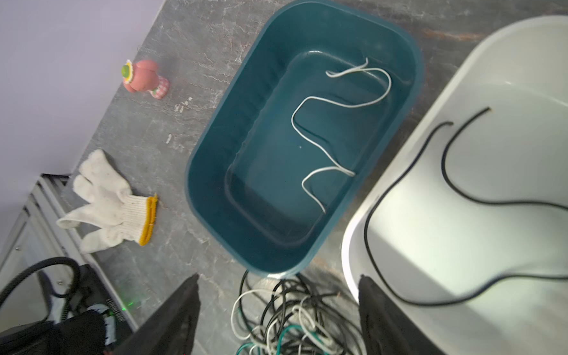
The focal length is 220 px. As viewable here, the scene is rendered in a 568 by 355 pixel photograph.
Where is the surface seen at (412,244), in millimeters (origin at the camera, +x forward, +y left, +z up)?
(222, -127, -61)

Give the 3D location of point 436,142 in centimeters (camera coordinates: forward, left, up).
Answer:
(21.9, -15.2, 3.4)

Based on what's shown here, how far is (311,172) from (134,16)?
45.2 centimetres

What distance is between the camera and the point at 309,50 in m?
0.262

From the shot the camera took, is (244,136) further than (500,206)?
Yes

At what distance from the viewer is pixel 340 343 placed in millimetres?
239

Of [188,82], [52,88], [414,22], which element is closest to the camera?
[414,22]

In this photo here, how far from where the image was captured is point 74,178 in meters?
0.404

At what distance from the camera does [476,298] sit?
20.4cm

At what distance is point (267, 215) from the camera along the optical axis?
0.271 metres

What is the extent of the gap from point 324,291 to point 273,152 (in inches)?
6.38

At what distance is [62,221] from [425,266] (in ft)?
1.764

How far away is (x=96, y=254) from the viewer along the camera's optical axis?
1.206ft

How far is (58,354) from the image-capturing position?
25.7 cm

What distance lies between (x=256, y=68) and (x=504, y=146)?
0.834ft

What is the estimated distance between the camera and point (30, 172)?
41.3 cm

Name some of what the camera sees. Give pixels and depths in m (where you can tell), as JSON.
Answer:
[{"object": "black cable", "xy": [442, 157]}, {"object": "bin", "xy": [516, 57], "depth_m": 0.176}]

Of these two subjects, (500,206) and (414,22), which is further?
(414,22)
